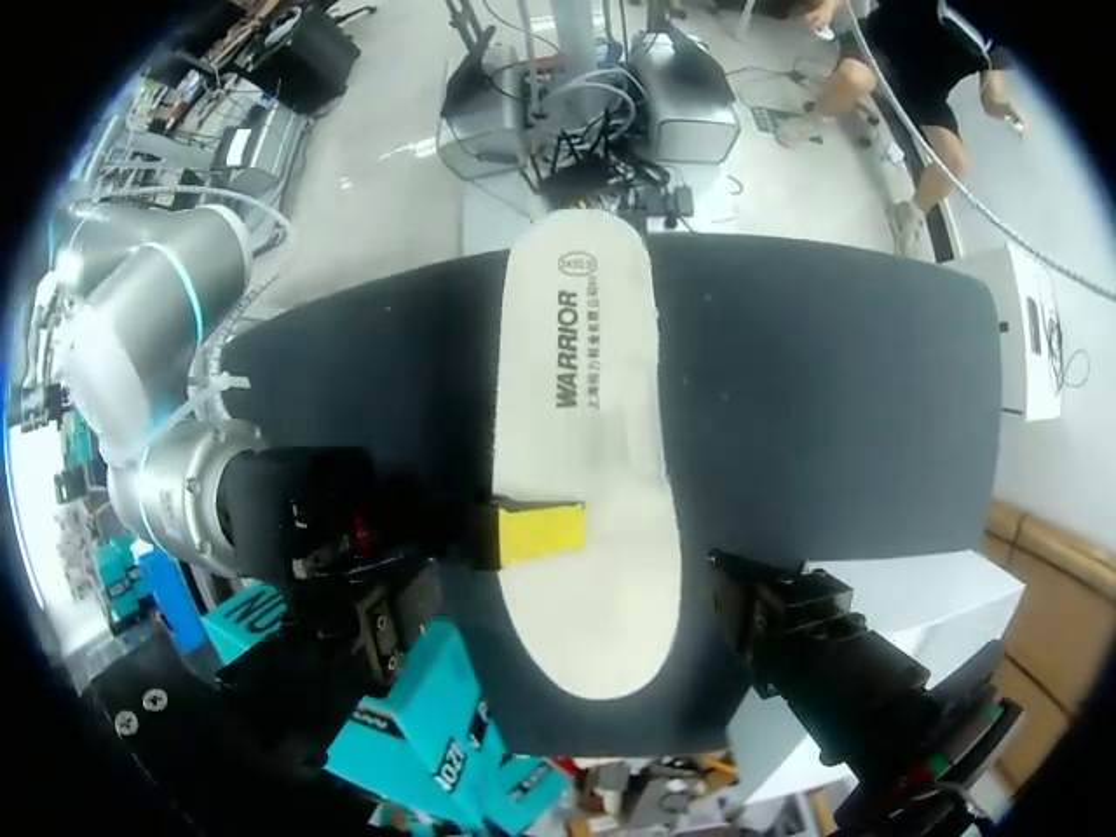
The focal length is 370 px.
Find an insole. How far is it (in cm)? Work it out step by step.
Pixel: (585, 436)
Endpoints: (494, 459), (661, 449)
Apparent span = √((661 - 494)² + (459 - 449)²) = 167 px
Real span ≈ 7.1 cm
Depth = focal length × real span / apparent span = 370 × 7.1 / 167 = 15.7 cm
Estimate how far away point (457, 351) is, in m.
0.327
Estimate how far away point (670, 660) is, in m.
0.352
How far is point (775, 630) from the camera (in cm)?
6.2
